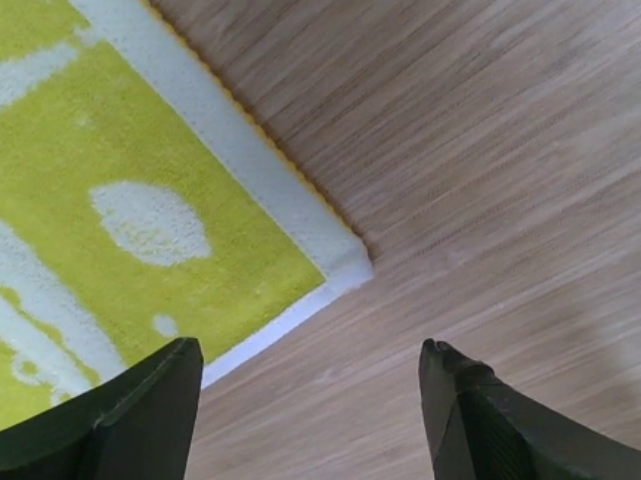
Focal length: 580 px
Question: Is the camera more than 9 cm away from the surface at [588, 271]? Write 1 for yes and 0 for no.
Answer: 1

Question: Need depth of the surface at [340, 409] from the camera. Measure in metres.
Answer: Around 0.217 m

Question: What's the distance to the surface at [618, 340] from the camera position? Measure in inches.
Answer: Around 7.1 in

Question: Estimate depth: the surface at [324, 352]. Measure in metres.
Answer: Around 0.204 m

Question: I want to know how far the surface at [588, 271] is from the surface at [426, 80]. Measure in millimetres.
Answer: Around 75 mm

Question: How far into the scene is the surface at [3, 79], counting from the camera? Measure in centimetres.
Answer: Around 16.8 cm

